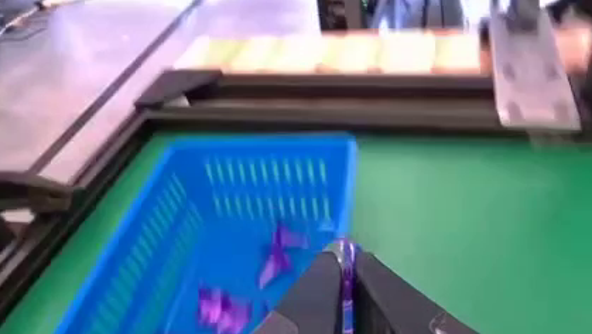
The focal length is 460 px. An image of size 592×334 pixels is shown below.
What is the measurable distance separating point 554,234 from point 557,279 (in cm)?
3.2

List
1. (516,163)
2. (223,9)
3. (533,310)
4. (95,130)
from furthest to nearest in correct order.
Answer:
(223,9)
(95,130)
(516,163)
(533,310)

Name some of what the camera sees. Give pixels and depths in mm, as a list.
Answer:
- small purple trinket (345,275): 93 mm

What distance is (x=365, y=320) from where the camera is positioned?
3.27 inches

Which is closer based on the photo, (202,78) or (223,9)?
(202,78)

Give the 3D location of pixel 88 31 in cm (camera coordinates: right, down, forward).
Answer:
(-137.2, -88.7, 309.7)

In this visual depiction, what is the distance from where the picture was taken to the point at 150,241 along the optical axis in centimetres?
24.3

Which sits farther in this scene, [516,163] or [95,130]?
[95,130]

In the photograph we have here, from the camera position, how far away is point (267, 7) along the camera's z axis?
283.3 cm

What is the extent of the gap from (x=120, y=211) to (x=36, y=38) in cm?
341.2

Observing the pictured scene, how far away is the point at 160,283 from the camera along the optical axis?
0.796 ft

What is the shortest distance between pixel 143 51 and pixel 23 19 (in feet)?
4.93

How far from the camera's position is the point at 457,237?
0.26 meters

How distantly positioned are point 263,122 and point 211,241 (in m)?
0.13

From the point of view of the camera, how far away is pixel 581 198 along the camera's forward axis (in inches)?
10.37

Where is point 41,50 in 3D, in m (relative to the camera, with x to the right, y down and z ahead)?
(-1.629, -0.743, 2.995)

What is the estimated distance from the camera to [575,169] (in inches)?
11.14

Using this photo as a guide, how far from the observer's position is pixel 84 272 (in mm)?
292
